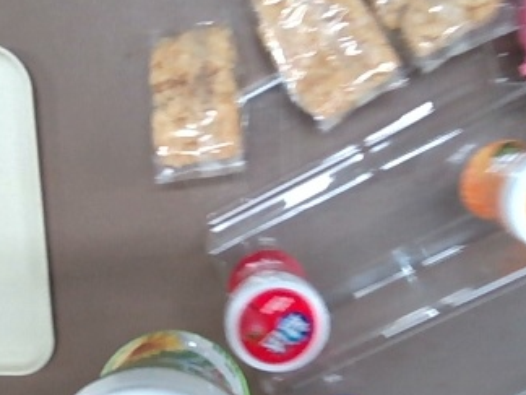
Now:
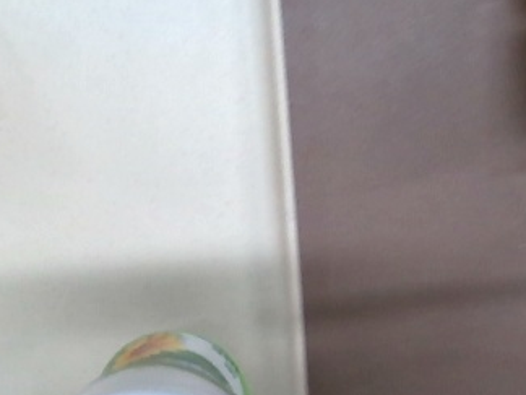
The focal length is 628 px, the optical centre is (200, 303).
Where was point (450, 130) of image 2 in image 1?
[123, 168]
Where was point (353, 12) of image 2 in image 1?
[74, 105]
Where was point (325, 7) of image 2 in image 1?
[60, 101]
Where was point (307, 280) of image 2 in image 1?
[53, 238]
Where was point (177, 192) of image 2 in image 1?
out of view
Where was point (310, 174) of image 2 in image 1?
[54, 184]
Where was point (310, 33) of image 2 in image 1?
[53, 113]
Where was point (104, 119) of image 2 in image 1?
out of view
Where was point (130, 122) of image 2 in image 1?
out of view
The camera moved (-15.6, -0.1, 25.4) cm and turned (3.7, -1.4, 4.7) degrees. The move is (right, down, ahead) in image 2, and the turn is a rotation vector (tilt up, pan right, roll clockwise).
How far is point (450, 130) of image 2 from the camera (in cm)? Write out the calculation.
In image 1: (123, 168)
Lens distortion: small
Corrected for the turn = (123, 168) rotated by (-3.7, 1.4, -4.7) degrees = (130, 216)
Disparity in x = 130 - 450 = -320 px
Pixels from centre = 130 - 200 = -70 px
Depth = (focal length * move right - pixels from centre * move ahead) / disparity = (628 * (-15.6) - (-70) * 25.4) / (-320) = (-9796.8 - (-1778)) / (-320) = -8018.8 / (-320) = 25.1 cm
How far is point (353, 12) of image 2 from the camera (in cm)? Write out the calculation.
In image 1: (74, 105)
Lens distortion: small
Corrected for the turn = (74, 105) rotated by (-3.7, 1.4, -4.7) degrees = (78, 160)
Disparity in x = 78 - 353 = -275 px
Pixels from centre = 78 - 200 = -122 px
Depth = (focal length * move right - pixels from centre * move ahead) / disparity = (628 * (-15.6) - (-122) * 25.4) / (-275) = (-9796.8 - (-3098.8)) / (-275) = -6698 / (-275) = 24.4 cm
